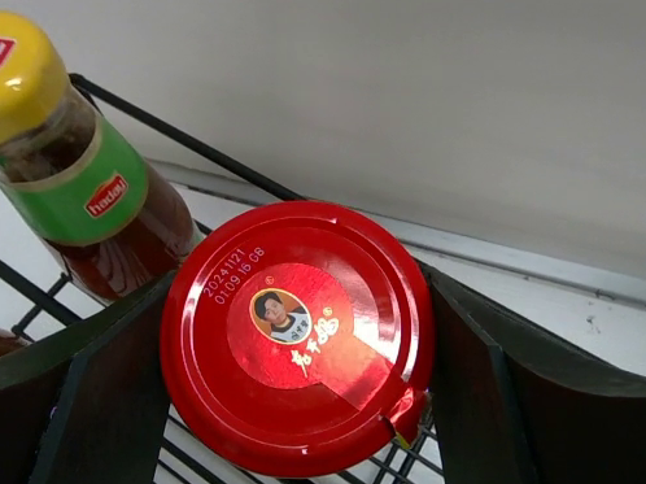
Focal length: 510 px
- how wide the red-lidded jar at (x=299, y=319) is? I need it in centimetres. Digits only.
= 6.2
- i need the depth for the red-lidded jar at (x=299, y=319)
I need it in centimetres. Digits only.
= 11.7
